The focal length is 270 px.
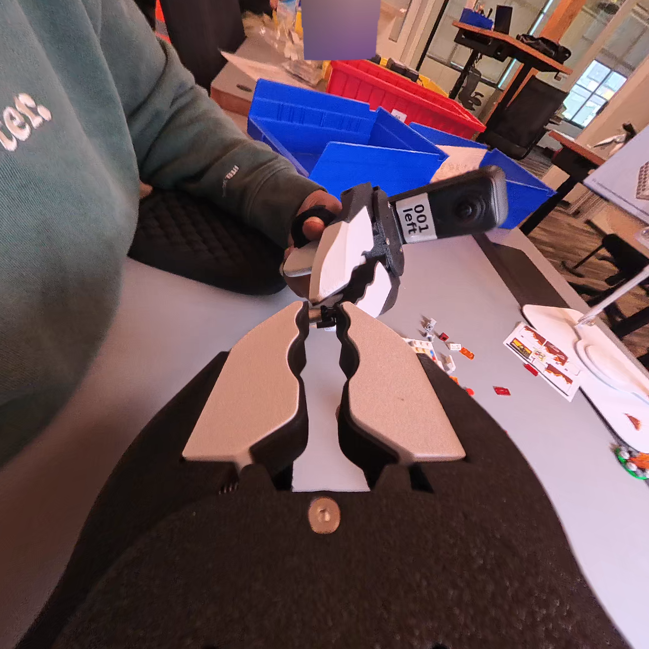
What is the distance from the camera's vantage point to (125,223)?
0.222 metres

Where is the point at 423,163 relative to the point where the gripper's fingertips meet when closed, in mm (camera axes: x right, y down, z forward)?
(173, -273, 330)

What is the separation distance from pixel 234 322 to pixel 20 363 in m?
0.139

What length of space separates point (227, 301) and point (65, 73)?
0.183 m

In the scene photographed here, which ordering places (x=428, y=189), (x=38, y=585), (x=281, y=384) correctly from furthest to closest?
(x=428, y=189)
(x=38, y=585)
(x=281, y=384)

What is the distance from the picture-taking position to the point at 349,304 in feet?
0.407

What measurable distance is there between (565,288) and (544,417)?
37.7 centimetres

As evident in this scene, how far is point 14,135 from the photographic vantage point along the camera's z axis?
137mm

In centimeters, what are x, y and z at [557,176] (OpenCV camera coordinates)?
(337.6, -214.5, 395.0)

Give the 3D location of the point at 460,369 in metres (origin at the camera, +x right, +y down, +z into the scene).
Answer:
(0.156, 0.052, 0.312)

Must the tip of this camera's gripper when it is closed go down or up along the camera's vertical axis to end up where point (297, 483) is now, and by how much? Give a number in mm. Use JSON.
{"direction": "down", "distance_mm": 120}

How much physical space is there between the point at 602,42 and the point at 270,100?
6283 millimetres

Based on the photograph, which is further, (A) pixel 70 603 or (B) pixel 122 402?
(B) pixel 122 402

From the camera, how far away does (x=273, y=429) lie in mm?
69

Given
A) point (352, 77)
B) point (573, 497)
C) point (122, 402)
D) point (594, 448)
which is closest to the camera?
point (122, 402)

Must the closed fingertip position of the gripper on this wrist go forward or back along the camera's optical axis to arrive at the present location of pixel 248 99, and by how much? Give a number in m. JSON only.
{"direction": "forward", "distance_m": 0.434}

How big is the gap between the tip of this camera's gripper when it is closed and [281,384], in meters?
0.068

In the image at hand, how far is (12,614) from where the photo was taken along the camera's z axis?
0.409ft

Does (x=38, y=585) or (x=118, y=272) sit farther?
(x=118, y=272)

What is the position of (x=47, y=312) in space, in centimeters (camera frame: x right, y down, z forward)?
(-16.4, -0.7, 16.1)

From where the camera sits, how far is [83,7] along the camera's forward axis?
0.565 ft

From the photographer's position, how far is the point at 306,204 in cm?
26.1

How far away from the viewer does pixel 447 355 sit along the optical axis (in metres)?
0.320

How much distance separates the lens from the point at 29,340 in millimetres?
151

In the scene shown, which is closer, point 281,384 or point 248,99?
point 281,384

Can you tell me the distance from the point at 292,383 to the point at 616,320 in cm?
282.0

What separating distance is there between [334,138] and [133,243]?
0.487m
